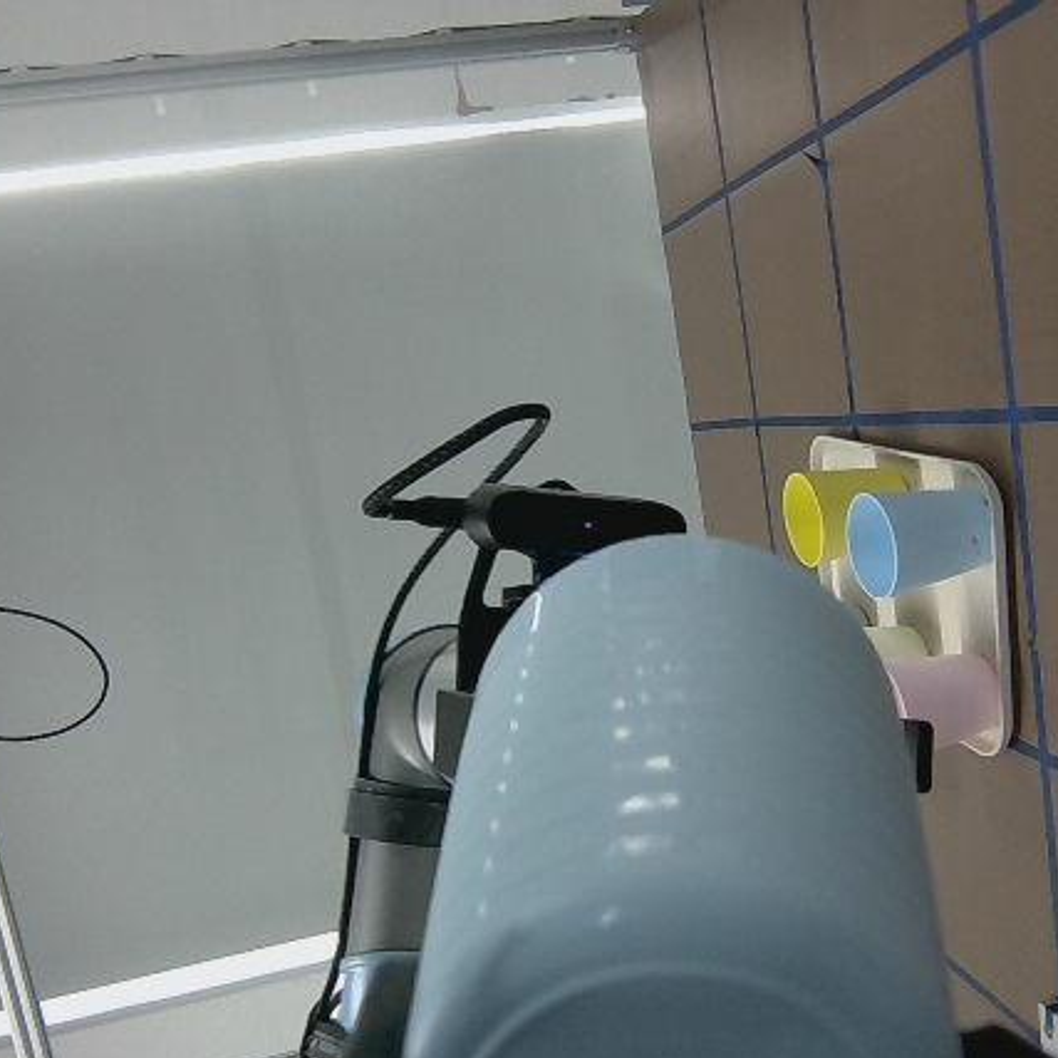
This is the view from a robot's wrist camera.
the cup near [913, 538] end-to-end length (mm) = 102
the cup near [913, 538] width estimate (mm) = 65
